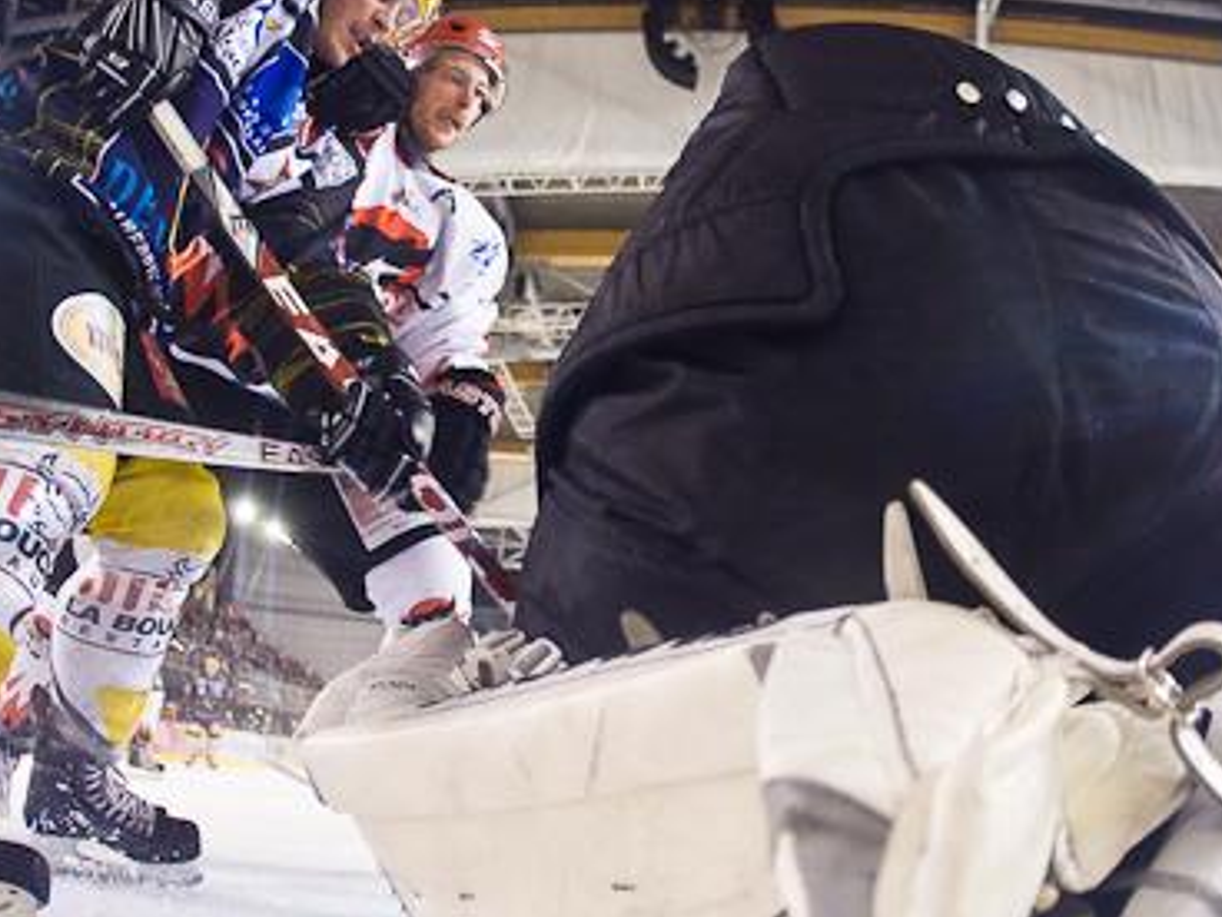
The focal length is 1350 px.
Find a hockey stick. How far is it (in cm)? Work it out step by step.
Position in the image: (317, 333)
Opposite edges: (151, 107), (509, 606)
Apparent size = sqrt((509 - 151)**2 + (606 - 107)**2) = 614 px
Actual size ~ 91.9 cm
Depth = focal length * actual size / apparent size = 1350 * 91.9 / 614 = 202.1 cm
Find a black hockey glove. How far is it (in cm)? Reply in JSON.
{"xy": [147, 41], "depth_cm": 180.5}
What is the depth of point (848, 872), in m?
0.62
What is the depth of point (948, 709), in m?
0.64
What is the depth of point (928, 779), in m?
0.62
